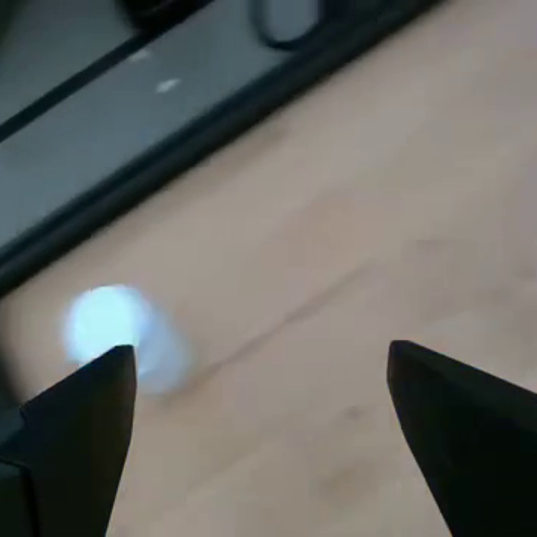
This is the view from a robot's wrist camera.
Q: Measured only along the gripper's pointing direction, how far away from the fingertips is the white bottle seen at (112, 318)? [cm]
A: approximately 9.2 centimeters
Q: The white bottle seen at (112, 318) is on the left or the right of the end effector?
A: left
